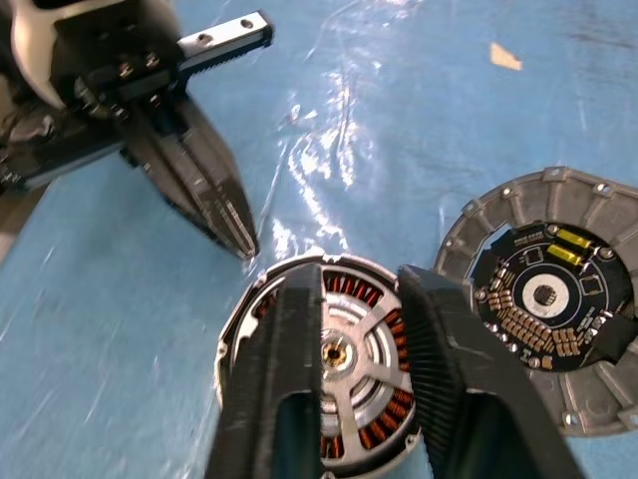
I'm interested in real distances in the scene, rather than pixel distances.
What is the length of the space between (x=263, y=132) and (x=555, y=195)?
0.185m

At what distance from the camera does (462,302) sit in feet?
0.260

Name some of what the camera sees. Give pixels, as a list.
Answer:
- motor housing (328, 374)

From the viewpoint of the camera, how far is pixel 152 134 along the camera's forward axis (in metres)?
0.156

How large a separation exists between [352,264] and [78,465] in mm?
149

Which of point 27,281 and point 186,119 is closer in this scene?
point 186,119

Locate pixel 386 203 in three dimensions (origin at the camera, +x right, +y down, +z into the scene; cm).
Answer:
(4.4, -2.2, 24.5)

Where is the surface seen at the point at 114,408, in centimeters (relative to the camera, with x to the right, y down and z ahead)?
(-9.4, 7.9, 18.2)

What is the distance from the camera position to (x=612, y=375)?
12.1cm

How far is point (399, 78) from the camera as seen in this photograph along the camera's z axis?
0.302 m

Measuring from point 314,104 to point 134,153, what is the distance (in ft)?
0.527

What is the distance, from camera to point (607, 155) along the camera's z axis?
273 millimetres

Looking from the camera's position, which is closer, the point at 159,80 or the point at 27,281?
the point at 159,80

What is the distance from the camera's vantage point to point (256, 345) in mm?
72

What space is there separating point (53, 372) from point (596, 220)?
0.784ft

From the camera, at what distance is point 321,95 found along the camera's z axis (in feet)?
0.945

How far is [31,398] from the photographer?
183 mm

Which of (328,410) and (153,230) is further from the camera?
(153,230)
